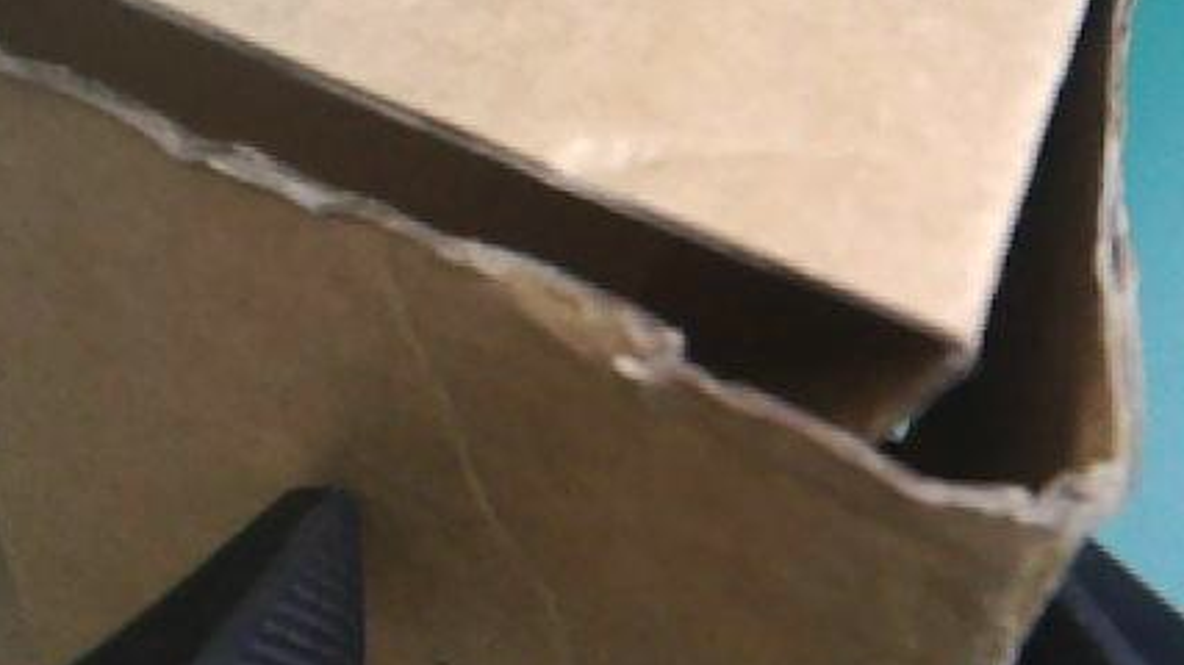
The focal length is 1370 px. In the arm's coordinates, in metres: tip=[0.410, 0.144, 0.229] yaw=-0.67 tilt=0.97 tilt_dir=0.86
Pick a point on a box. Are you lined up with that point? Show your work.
Box: pixel (517, 84)
Going straight down, the gripper lands at: (666, 589)
Error right in the image ~ -0.015 m
Error up in the image ~ 0.022 m
Image right, in the arm's axes = (cos(yaw), sin(yaw)) = (cos(-0.67), sin(-0.67)) = (0.784, -0.621)
Image up, in the arm's axes = (-sin(yaw), cos(yaw)) = (0.621, 0.784)
Move = error right * image right + error up * image up = -0.015 * (0.784, -0.621) + 0.022 * (0.621, 0.784) = (0.002, 0.027) m
New position = tip + move = (0.410, 0.144) + (0.002, 0.027) = (0.412, 0.171) m
Distance to move = sqrt(0.002**2 + 0.027**2) = 0.027 m
Lined up (within 0.02 m)? 0.027 >= 0.02, so no
